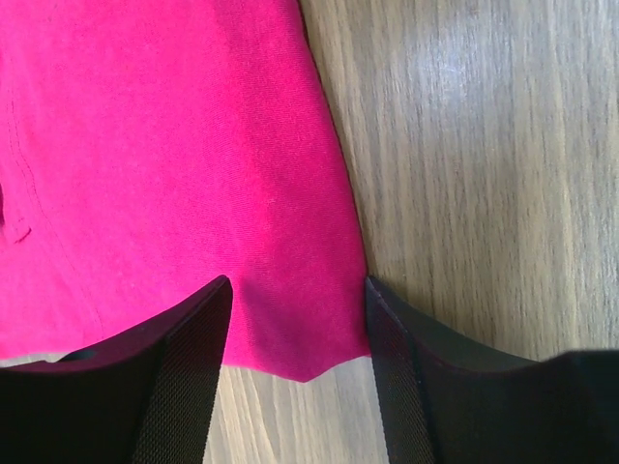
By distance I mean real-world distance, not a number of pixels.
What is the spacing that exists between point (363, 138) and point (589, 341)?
0.328 ft

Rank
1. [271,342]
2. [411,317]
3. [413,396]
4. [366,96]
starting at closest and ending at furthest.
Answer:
1. [413,396]
2. [411,317]
3. [366,96]
4. [271,342]

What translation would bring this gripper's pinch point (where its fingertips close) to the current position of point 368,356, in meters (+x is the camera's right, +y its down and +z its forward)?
(0.030, 0.031, 0.009)

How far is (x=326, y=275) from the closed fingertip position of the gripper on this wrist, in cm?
1.2

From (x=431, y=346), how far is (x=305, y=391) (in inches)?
4.69

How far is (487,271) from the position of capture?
0.128m

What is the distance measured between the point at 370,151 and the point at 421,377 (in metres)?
0.092

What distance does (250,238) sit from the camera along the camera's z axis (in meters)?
0.158

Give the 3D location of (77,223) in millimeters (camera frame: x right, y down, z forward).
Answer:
(-141, -8, 226)

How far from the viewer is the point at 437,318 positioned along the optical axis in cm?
14.0

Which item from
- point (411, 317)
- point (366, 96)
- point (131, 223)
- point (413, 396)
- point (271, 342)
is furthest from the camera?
point (131, 223)

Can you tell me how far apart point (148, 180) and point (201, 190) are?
3.7 cm

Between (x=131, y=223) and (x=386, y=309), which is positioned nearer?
(x=386, y=309)

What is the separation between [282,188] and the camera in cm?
14.9

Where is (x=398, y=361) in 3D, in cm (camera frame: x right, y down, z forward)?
(2.1, 3.0, 9.0)

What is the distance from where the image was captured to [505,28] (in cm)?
11.2

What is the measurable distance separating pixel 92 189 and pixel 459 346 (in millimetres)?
213

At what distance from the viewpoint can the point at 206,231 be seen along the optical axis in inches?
6.85

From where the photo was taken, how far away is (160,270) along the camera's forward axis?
7.81 inches

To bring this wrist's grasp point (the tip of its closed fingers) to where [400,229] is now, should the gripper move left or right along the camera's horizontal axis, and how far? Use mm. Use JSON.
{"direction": "right", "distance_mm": 40}

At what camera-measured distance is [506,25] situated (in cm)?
11.2

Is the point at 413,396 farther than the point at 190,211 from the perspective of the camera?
No

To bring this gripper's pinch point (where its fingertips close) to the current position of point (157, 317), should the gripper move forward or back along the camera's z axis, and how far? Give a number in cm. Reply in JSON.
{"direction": "back", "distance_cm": 4.9}

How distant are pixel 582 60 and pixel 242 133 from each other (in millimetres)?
114

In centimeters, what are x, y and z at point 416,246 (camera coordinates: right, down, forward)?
(3.8, 0.3, 13.9)

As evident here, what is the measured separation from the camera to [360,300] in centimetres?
15.0
